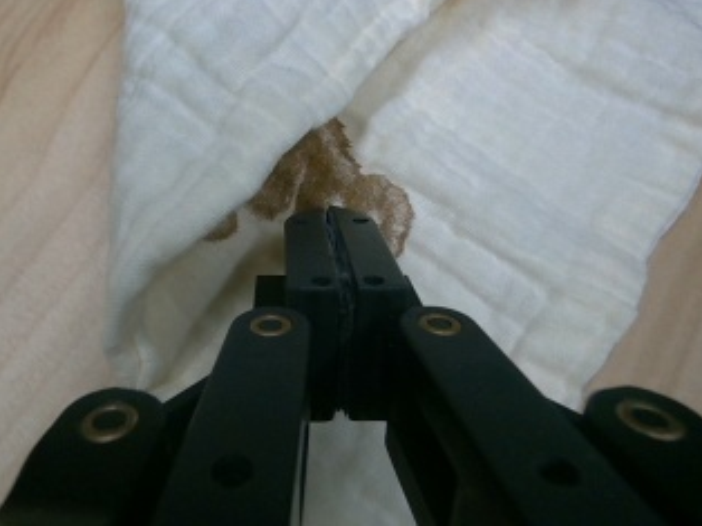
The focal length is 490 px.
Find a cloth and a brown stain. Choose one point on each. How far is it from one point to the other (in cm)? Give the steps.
Cloth: pixel (542, 108), depth: about 13.5 cm
Brown stain: pixel (316, 180), depth: about 10.9 cm
Offset across the image: about 6.9 cm
Depth offset = 13.5 - 10.9 = 2.6 cm
Distance = sqrt(offset across the image^2 + depth offset^2) = sqrt(6.9^2 + 2.6^2) = 7.4 cm
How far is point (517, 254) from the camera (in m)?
0.120
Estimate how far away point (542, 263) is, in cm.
12.0
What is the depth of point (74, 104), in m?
0.120
